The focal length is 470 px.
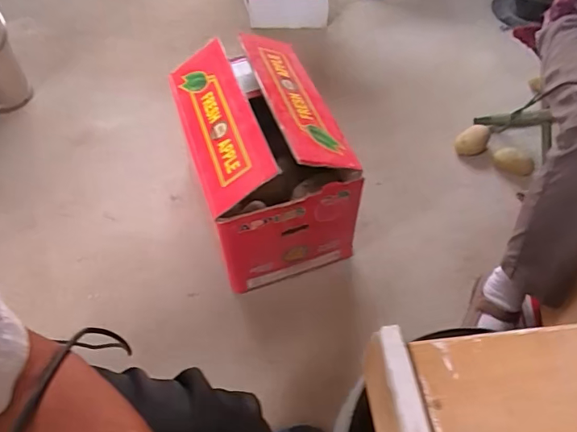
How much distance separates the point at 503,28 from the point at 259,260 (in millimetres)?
1122

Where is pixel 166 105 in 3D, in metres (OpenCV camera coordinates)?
(-0.309, -0.280, 1.194)

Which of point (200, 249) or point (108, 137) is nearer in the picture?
point (200, 249)

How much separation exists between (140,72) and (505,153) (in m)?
0.954

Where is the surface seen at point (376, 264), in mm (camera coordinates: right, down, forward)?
(190, 105, 1016)

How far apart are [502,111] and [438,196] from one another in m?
0.378

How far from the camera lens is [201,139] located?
833mm

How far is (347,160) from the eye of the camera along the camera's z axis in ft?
2.566

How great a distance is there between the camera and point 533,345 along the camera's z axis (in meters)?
0.427

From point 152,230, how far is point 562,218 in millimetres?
781

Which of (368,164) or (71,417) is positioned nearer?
(71,417)

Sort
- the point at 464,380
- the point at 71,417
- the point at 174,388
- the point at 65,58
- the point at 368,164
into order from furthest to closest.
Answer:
the point at 65,58
the point at 368,164
the point at 464,380
the point at 174,388
the point at 71,417

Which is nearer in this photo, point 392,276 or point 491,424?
point 491,424

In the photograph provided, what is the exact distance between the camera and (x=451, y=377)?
40.1 centimetres

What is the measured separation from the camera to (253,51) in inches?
38.00

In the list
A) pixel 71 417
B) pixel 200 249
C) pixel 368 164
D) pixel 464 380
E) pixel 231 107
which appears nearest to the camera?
pixel 71 417

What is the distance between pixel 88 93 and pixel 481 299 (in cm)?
114.5

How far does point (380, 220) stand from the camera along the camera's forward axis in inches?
42.31

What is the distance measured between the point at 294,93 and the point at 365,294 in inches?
15.88

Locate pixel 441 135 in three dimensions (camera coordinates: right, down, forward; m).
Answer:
(0.395, -0.210, 1.222)

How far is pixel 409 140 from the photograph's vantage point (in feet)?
3.746

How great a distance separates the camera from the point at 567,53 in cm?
77.5

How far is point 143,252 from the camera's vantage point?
99.2 cm
